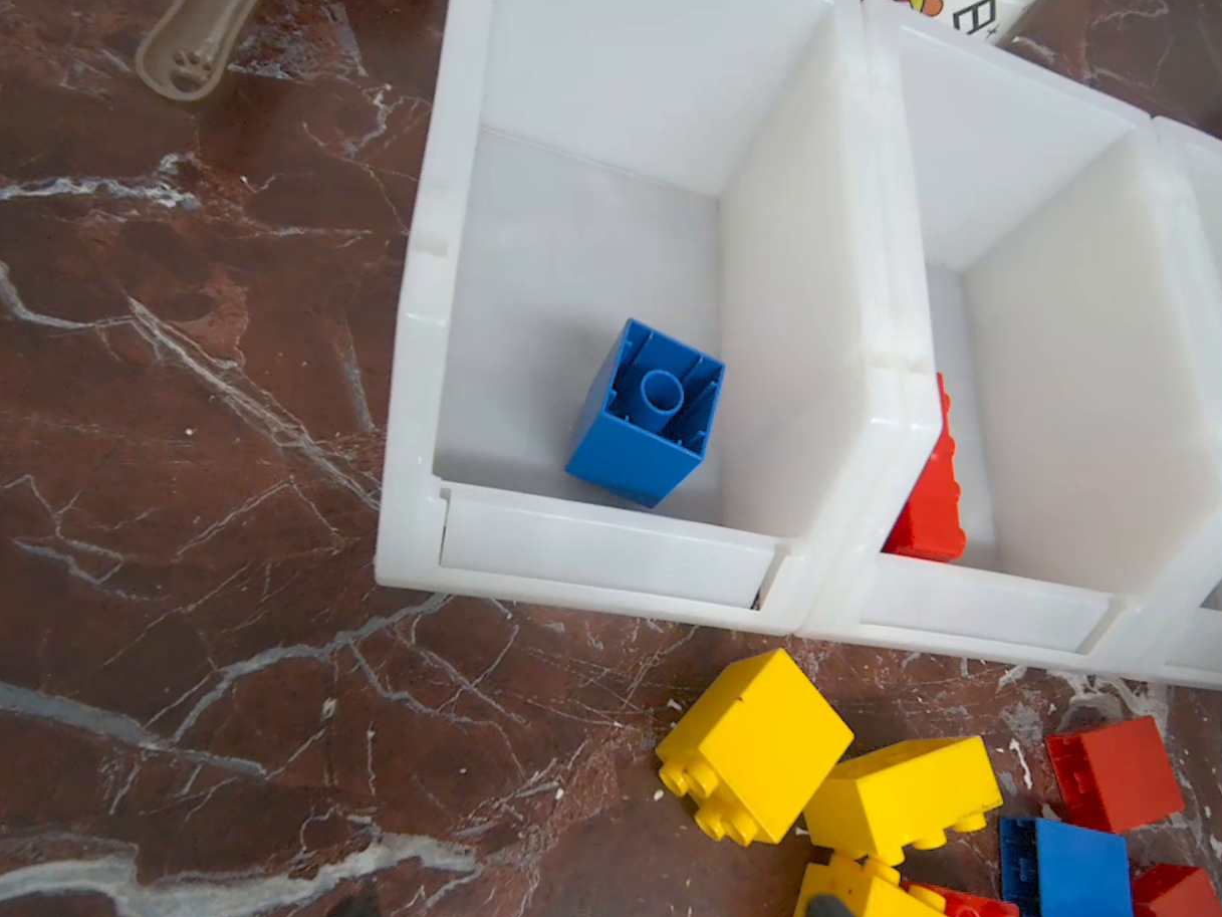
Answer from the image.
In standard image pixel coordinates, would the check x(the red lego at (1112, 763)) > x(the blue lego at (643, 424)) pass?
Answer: yes
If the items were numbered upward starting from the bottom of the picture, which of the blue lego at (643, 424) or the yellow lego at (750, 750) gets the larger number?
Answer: the blue lego
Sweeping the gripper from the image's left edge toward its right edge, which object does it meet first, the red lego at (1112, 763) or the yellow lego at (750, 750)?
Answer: the yellow lego
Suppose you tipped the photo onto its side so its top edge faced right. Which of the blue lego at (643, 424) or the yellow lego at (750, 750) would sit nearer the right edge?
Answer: the blue lego
